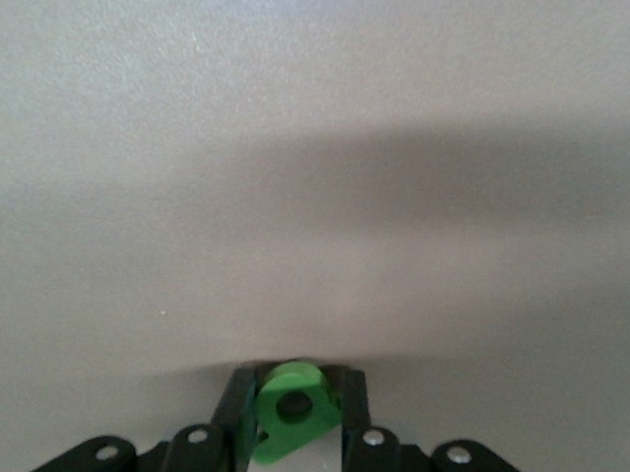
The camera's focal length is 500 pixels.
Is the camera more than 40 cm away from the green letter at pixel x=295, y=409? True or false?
False

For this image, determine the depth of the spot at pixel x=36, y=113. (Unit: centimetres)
Approximately 15.2 cm

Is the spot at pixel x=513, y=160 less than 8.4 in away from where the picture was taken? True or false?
True

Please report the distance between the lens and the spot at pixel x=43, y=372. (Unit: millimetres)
Approximately 174 mm

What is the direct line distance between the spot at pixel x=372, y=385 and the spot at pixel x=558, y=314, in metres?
Approximately 0.063 m

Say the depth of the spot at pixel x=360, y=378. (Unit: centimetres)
Approximately 15.1 cm

